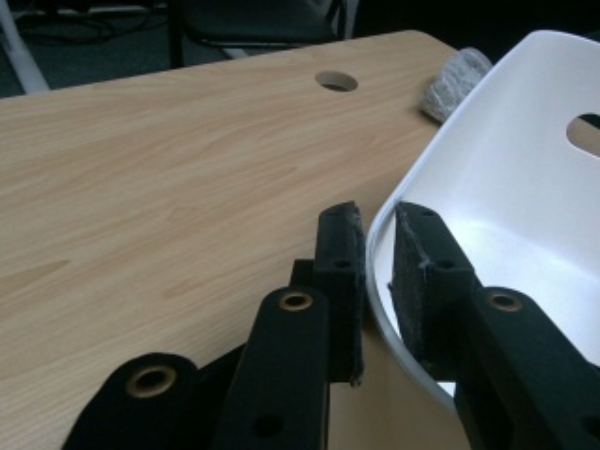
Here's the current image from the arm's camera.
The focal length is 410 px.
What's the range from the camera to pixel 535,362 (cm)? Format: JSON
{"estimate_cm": 5.4}
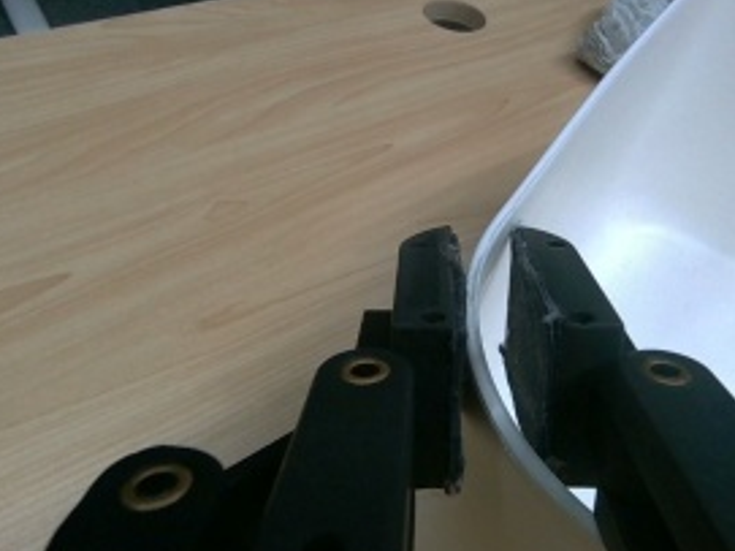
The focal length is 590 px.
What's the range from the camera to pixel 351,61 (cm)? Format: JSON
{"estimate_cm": 39.2}
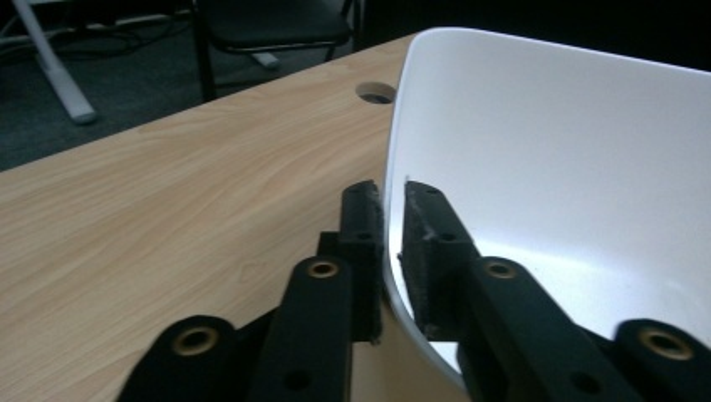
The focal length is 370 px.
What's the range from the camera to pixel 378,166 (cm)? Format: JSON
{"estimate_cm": 32.9}
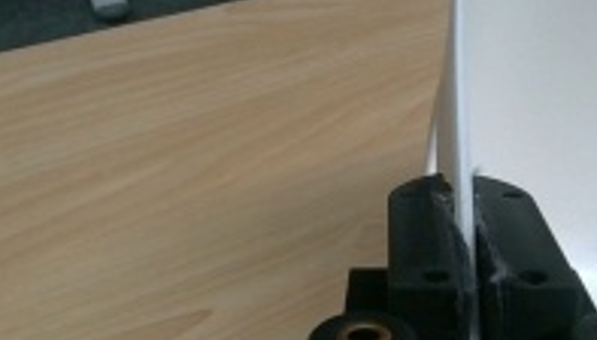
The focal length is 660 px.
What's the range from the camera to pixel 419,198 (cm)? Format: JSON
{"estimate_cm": 10.2}
